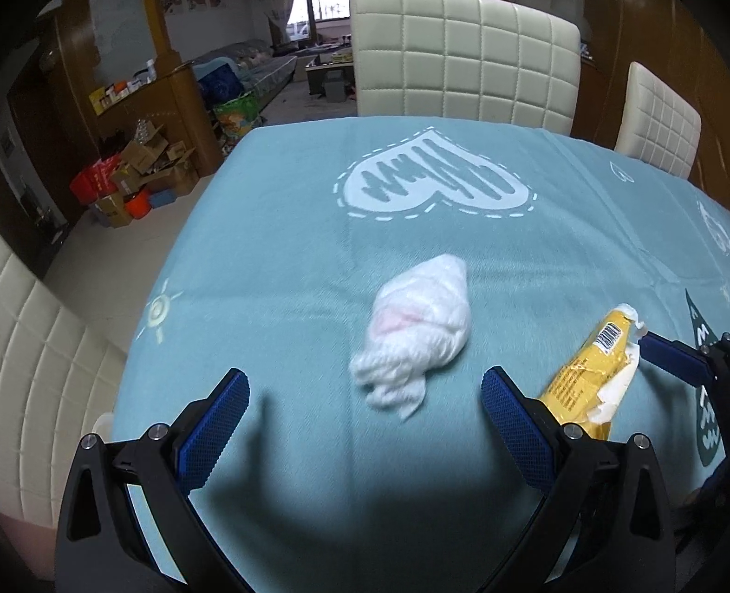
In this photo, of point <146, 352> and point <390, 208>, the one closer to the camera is point <146, 352>.
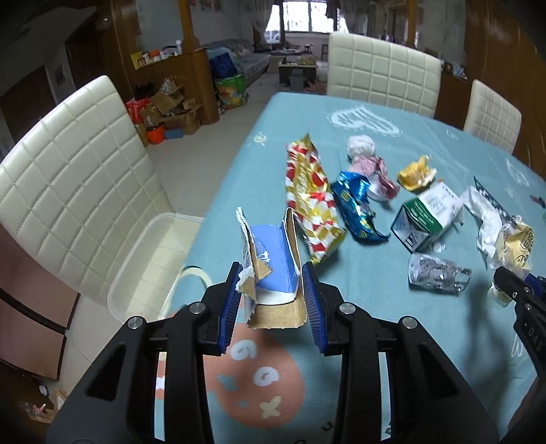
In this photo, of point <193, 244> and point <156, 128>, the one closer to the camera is point <193, 244>.
